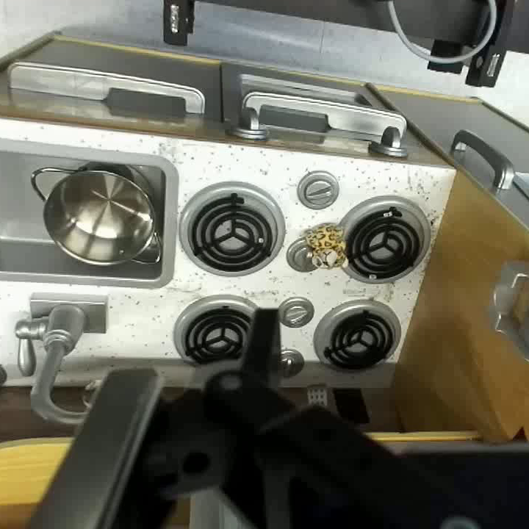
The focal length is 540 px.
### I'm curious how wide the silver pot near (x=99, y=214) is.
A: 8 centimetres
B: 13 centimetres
B

